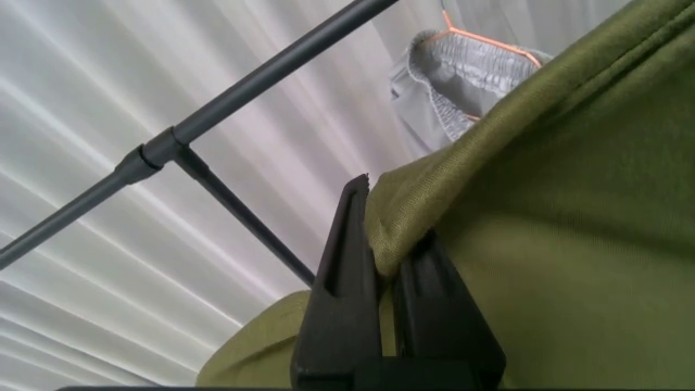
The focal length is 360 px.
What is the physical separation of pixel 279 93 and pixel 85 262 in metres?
0.859

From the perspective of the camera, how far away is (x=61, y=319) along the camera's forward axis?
4.063 feet

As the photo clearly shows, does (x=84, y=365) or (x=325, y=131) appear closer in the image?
(x=325, y=131)

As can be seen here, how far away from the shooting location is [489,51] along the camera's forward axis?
1.330 feet

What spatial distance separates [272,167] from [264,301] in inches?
24.22

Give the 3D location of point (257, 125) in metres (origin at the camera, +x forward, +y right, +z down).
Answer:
(1.031, -0.258, -0.212)

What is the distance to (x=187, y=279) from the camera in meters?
1.281

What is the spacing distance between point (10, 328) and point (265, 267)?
89.7cm

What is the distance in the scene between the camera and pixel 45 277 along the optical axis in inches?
44.95

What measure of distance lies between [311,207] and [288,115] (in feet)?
1.147

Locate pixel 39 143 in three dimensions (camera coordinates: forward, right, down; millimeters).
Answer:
(910, -807, -141)

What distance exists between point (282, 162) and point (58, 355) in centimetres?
116.0

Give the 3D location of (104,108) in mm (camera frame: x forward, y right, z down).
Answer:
(889, -619, -230)

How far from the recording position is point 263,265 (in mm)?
1333

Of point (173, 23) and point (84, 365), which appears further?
point (84, 365)

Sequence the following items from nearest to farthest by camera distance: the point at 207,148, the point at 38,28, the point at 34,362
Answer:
the point at 38,28, the point at 207,148, the point at 34,362

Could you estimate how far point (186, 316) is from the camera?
137.1 cm

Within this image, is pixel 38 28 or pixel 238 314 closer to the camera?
pixel 38 28

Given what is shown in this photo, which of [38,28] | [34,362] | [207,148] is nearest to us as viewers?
[38,28]

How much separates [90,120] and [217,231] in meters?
0.496

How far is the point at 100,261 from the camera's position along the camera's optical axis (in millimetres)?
1153

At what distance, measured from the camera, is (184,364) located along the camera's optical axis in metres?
1.512

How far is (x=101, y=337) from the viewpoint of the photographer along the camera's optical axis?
1.320 meters
